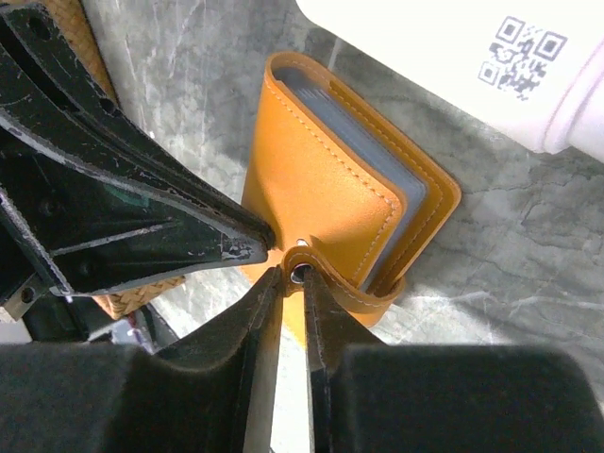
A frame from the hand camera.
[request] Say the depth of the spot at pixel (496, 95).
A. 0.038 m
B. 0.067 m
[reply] B
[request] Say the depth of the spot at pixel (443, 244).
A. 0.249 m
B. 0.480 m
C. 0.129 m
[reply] C
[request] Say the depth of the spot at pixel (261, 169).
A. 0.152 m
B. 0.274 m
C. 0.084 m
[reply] A
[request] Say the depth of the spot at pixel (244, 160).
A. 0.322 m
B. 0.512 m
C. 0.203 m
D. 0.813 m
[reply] C
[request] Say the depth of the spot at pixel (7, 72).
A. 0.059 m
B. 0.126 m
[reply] B
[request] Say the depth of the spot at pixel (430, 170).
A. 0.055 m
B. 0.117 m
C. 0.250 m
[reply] B
